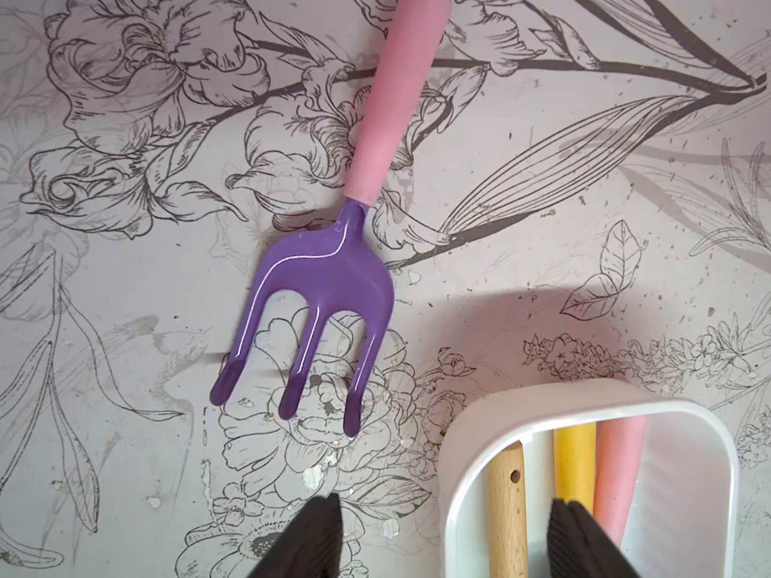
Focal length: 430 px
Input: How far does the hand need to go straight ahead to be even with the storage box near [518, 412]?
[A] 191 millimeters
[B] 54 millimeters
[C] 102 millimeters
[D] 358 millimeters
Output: C
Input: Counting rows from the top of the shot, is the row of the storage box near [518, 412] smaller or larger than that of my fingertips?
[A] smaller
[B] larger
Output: A
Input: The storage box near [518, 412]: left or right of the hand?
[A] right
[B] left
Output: A
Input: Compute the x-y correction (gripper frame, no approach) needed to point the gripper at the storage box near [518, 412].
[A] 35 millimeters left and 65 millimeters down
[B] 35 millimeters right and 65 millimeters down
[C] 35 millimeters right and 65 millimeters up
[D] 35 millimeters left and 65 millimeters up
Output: B
